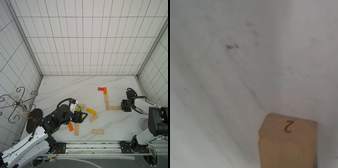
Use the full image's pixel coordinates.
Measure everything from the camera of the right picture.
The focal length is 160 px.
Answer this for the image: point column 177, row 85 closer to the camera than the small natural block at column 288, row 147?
No.
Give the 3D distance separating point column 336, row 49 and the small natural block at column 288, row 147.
Roughly 1.6 in.
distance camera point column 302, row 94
Roughly 2.6 in.
